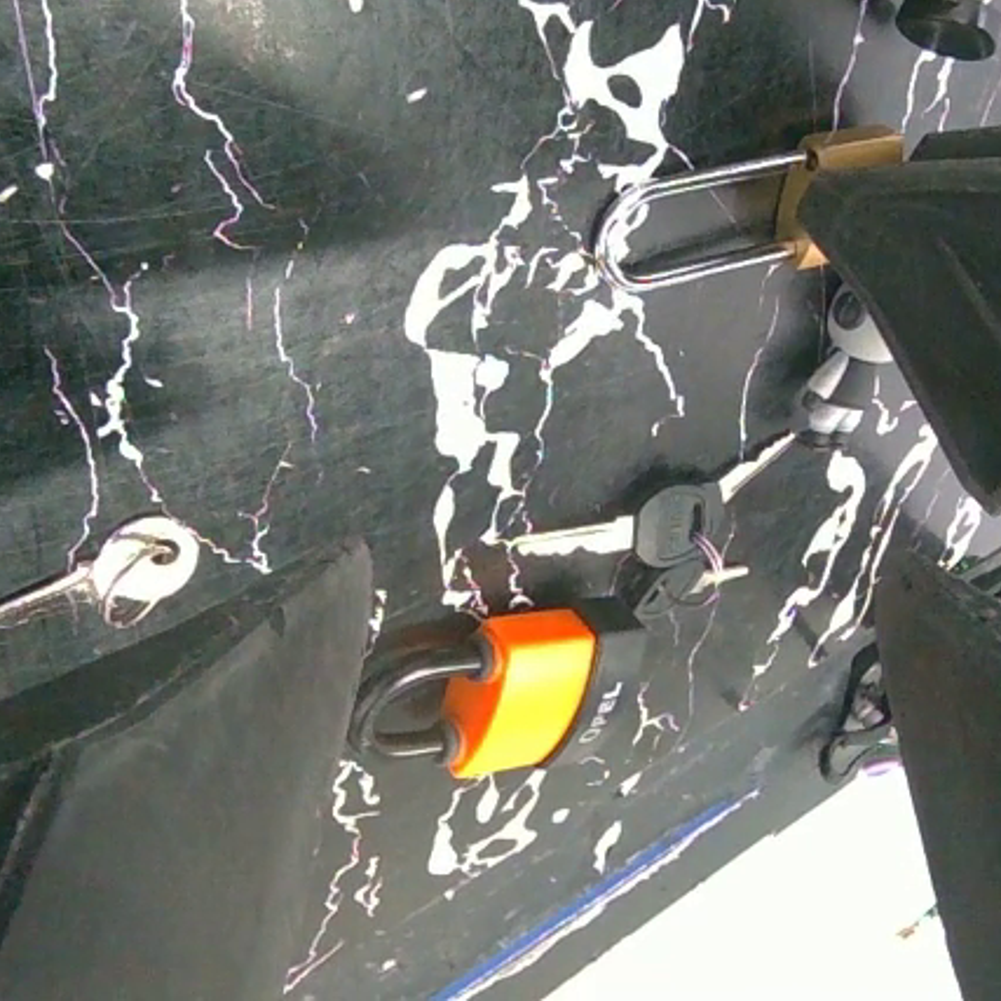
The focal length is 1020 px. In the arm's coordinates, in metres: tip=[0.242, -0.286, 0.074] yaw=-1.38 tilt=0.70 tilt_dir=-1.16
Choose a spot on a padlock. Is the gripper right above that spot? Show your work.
Padlock: at (538, 678)
Spot straight below the gripper: (399, 365)
Offset right in the image ≈ 0.011 m
Offset up in the image ≈ -0.086 m
Image right, in the arm's axes = (cos(yaw), sin(yaw)) = (cos(-1.38), sin(-1.38)) = (0.190, -0.982)
Image up, in the arm's axes = (-sin(yaw), cos(yaw)) = (0.982, 0.190)
Move = offset right × image right + offset up × image up = 0.011 × (0.190, -0.982) + (-0.086) × (0.982, 0.190) = (-0.082, -0.027) m
Goal = tip + move = (0.242, -0.286) + (-0.082, -0.027) = (0.160, -0.313) m
Length of the move = √((-0.082)² + (-0.027)²) = 0.086 m
Lined up (within 0.02 m)? 0.086 ≥ 0.02, so no
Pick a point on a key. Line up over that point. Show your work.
Key: at (137, 568)
Spot straight below the gripper: (399, 365)
Offset right in the image ≈ -0.054 m
Offset up in the image ≈ -0.014 m
Image right, in the arm's axes = (cos(yaw), sin(yaw)) = (cos(-1.38), sin(-1.38)) = (0.190, -0.982)
Image up, in the arm's axes = (-sin(yaw), cos(yaw)) = (0.982, 0.190)
Move = offset right × image right + offset up × image up = -0.054 × (0.190, -0.982) + (-0.014) × (0.982, 0.190) = (-0.024, 0.050) m
Goal = tip + move = (0.242, -0.286) + (-0.024, 0.050) = (0.218, -0.236) m
Length of the move = √((-0.024)² + 0.050²) = 0.055 m
Lined up already (within 0.02 m)? 0.055 ≥ 0.02, so no
